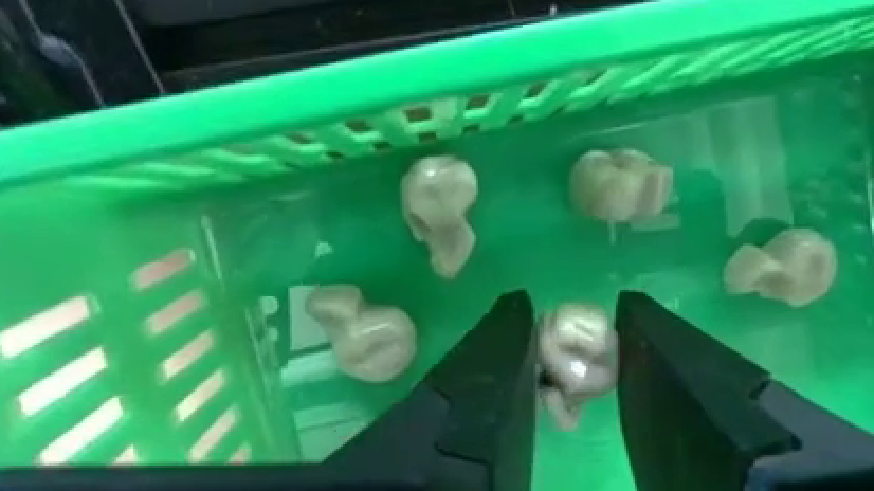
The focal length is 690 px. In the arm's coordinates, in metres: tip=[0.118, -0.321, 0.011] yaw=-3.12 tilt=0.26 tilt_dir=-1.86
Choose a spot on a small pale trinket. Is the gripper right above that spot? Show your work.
Small pale trinket: pixel (574, 350)
Where the gripper would land: (585, 319)
Gap right in the picture ≈ -0.003 m
Gap up in the picture ≈ -0.003 m
Picture right, in the arm's axes = (cos(yaw), sin(yaw)) = (cos(-3.12), sin(-3.12)) = (-1.000, -0.022)
Picture up, in the arm's axes = (-sin(yaw), cos(yaw)) = (0.022, -1.000)
Move = gap right × picture right + gap up × picture up = -0.003 × (-1.000, -0.022) + (-0.003) × (0.022, -1.000) = (0.003, 0.003) m
New position = tip + move = (0.118, -0.321) + (0.003, 0.003) = (0.121, -0.318) m
Distance to move = √(0.003² + 0.003²) = 0.004 m
Lined up (within 0.02 m)? 0.004 < 0.02, so yes
